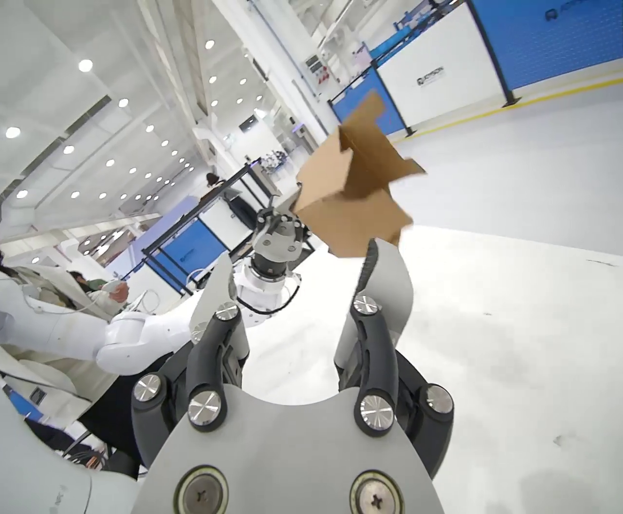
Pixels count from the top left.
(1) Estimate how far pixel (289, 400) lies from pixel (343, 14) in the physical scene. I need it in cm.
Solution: Around 588.9 cm.
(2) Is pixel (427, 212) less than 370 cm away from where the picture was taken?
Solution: Yes.
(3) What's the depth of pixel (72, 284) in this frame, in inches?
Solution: Around 30.9 in.
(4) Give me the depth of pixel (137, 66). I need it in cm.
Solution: Around 372.5 cm.
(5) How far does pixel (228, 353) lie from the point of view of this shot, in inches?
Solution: Around 3.2 in.
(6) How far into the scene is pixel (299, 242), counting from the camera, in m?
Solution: Around 0.350 m.
